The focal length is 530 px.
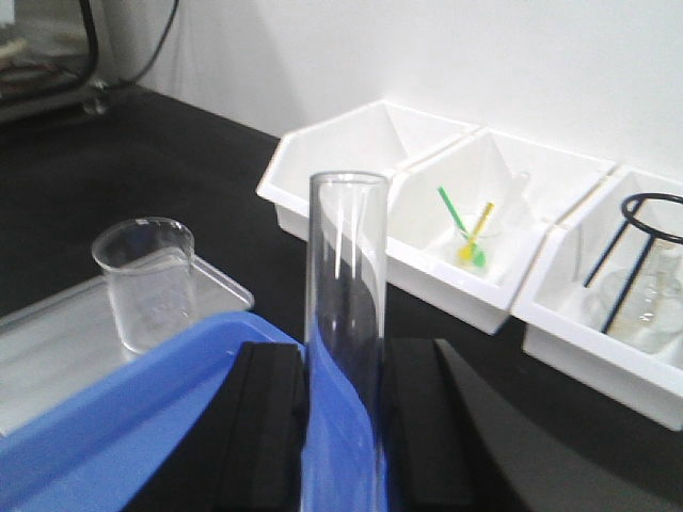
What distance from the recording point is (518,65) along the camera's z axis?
59.5cm

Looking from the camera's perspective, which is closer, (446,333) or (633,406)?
(633,406)

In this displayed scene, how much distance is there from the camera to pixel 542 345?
1.466ft

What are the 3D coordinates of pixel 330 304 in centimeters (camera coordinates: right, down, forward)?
(-0.2, 1.3, 11.1)

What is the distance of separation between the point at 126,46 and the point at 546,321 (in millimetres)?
1015

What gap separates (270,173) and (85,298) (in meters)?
0.233

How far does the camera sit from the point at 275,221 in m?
0.680

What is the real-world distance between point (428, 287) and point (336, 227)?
1.360 ft

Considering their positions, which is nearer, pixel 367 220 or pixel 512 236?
pixel 367 220

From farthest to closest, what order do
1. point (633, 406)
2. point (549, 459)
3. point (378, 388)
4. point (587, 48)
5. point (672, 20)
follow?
point (587, 48) > point (672, 20) > point (633, 406) > point (378, 388) > point (549, 459)

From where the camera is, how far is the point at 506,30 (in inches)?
23.15

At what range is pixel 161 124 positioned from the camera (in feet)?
3.170

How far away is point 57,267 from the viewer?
22.86 inches

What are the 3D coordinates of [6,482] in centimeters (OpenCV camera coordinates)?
(-21.7, 15.6, 34.5)

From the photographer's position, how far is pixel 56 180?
757 millimetres

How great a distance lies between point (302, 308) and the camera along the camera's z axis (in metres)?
0.527

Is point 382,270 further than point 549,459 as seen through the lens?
Yes

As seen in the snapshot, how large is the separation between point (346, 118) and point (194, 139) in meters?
0.353

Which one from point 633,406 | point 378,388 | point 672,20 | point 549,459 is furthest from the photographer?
point 672,20

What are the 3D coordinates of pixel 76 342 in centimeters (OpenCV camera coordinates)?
(-23.7, 9.0, 47.7)

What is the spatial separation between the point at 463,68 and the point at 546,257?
299 millimetres

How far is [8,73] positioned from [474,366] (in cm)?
85.5

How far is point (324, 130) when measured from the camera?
639mm
